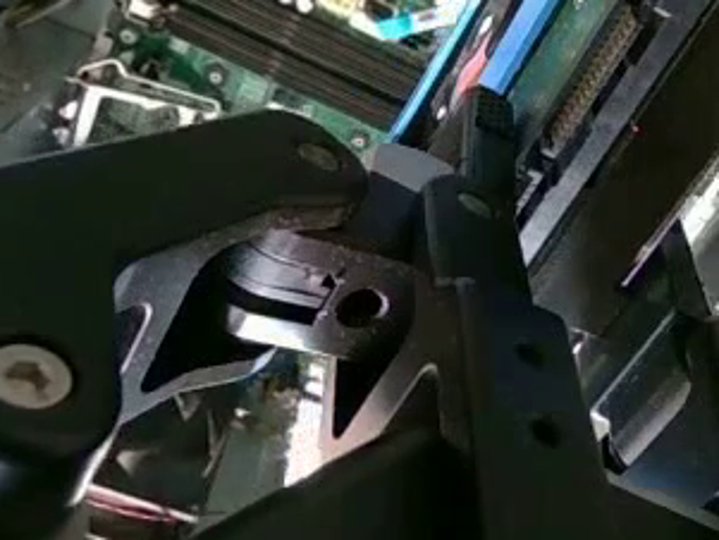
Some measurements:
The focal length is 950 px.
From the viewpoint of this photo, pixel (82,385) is 7.3 centimetres away.
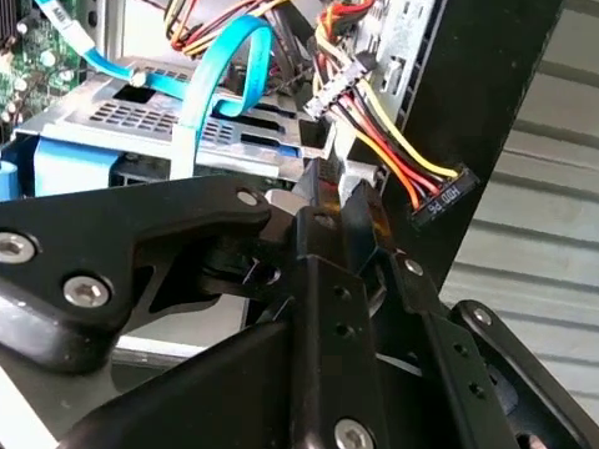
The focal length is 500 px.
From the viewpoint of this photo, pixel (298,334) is 8.3 centimetres away.
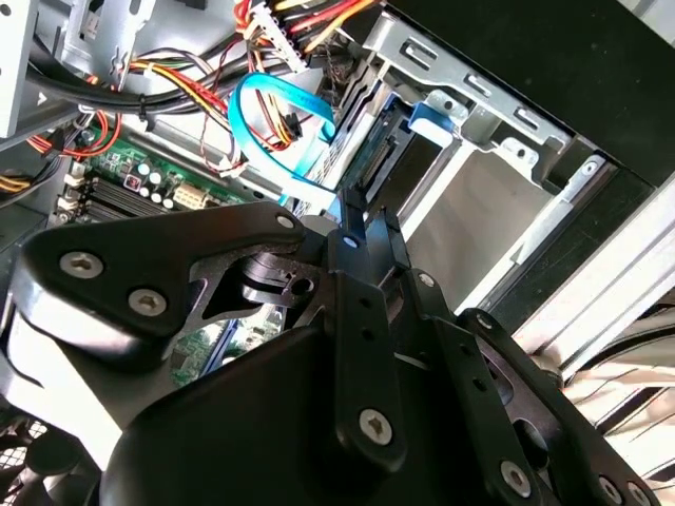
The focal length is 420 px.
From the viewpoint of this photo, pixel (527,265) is 17.3 centimetres away.
